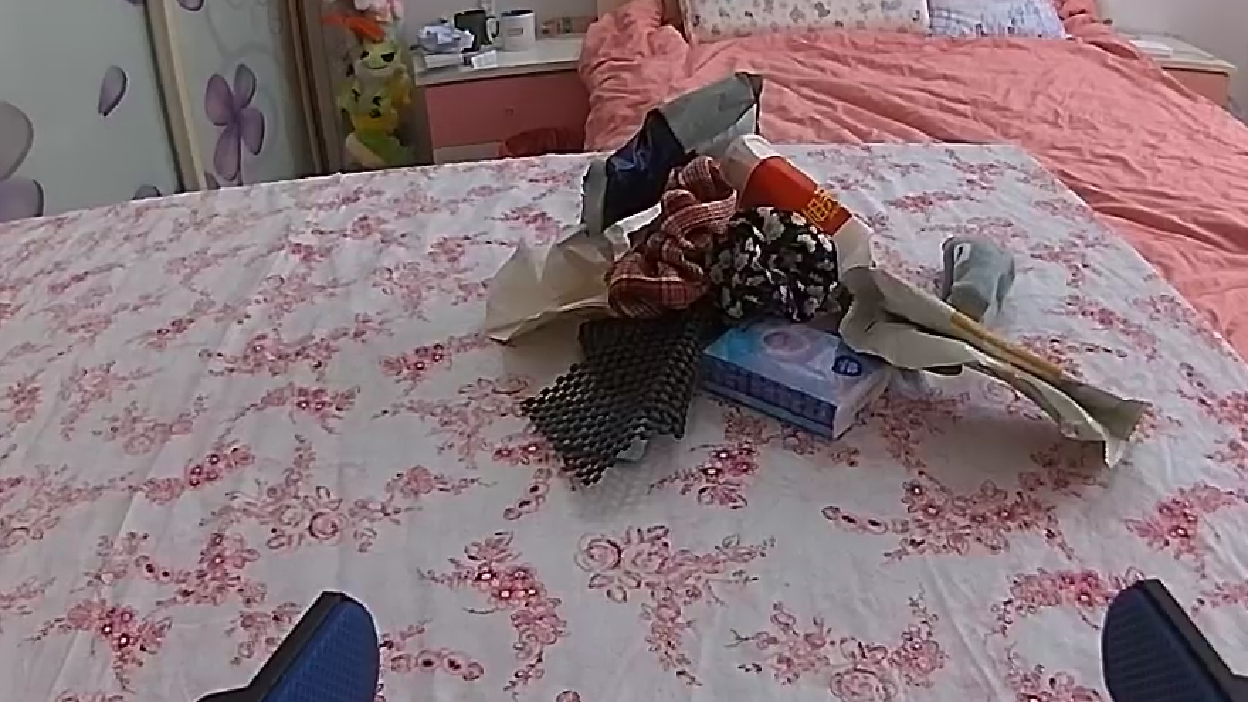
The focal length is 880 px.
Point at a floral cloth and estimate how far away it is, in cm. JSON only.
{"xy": [182, 446], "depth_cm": 35.6}
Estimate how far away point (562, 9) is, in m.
2.355
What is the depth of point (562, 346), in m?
0.436
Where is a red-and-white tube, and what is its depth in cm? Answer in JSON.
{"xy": [799, 197], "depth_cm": 43.8}
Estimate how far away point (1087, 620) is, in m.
0.286
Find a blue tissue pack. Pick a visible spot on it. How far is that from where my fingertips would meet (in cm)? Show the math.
Where the fingertips would meet: at (741, 578), depth ≈ 13.1 cm
Blue tissue pack: at (792, 377), depth ≈ 37.8 cm
Forward = object depth - fingertip depth = 37.8 - 13.1 = 24.7 cm
Right of the fingertips ≈ 2.1 cm
Down from the fingertips ≈ -2.3 cm
Total distance = √(forward² + right² + down²) = √(24.7² + 2.1² + (-2.3)²) = 24.9 cm
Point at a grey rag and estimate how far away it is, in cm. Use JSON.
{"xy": [979, 275], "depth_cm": 42.9}
